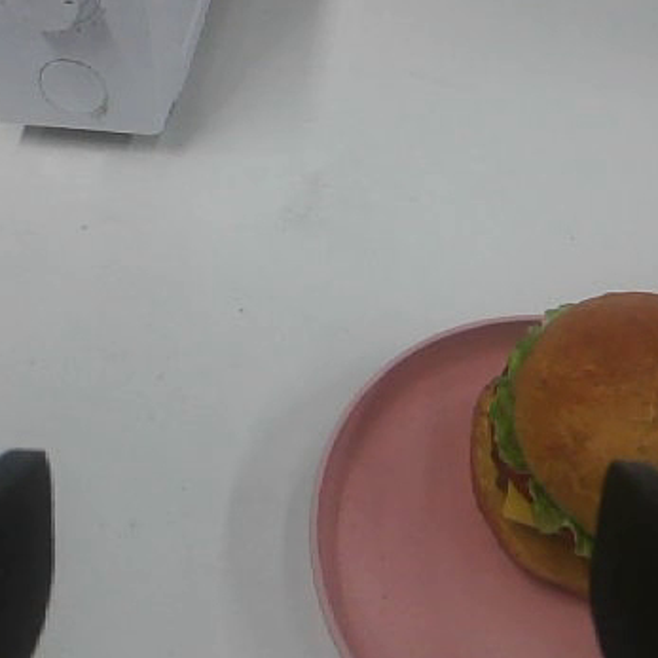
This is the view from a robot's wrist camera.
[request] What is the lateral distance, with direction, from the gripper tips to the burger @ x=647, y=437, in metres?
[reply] right 0.104 m
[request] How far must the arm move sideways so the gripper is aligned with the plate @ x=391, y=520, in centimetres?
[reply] right 2.8 cm
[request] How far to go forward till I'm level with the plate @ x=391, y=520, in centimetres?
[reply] 21.8 cm
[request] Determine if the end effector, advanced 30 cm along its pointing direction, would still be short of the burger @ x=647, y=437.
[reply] no
